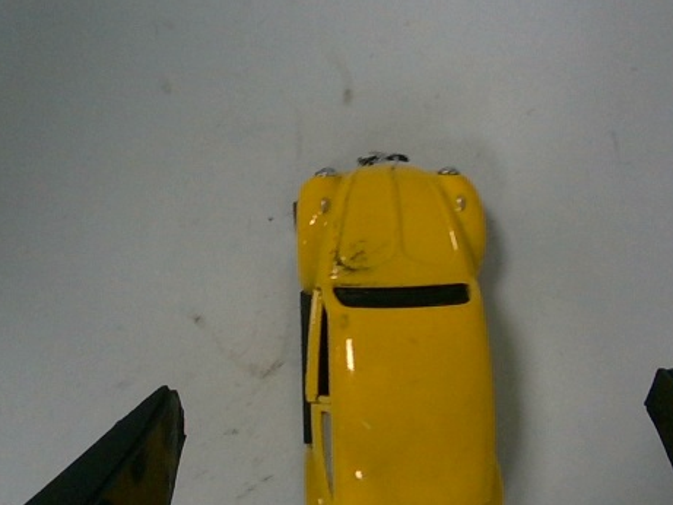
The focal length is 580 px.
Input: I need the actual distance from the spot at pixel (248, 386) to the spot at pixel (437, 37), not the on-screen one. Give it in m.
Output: 0.122
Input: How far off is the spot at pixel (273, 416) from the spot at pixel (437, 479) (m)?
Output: 0.053
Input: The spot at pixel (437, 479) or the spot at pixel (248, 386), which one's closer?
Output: spot at pixel (437, 479)
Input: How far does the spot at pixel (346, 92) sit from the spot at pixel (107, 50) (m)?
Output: 0.073
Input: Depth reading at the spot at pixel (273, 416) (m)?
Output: 0.156
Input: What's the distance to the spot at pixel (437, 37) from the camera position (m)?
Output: 0.186
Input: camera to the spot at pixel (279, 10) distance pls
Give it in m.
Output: 0.183
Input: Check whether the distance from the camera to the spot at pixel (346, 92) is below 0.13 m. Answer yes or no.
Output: No
